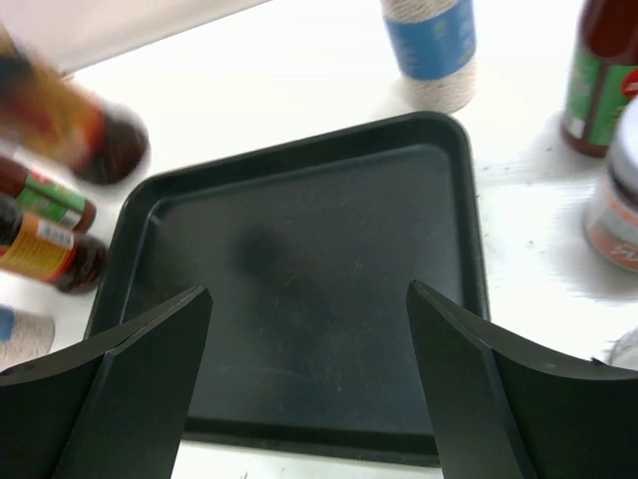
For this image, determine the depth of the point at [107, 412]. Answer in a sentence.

The point at [107, 412] is at a depth of 7.9 centimeters.

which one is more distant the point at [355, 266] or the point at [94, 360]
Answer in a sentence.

Depth comparison of the point at [355, 266] and the point at [94, 360]: the farther is the point at [355, 266].

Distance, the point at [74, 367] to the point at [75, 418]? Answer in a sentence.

The segment joining the point at [74, 367] and the point at [75, 418] has a length of 1.0 centimeters.

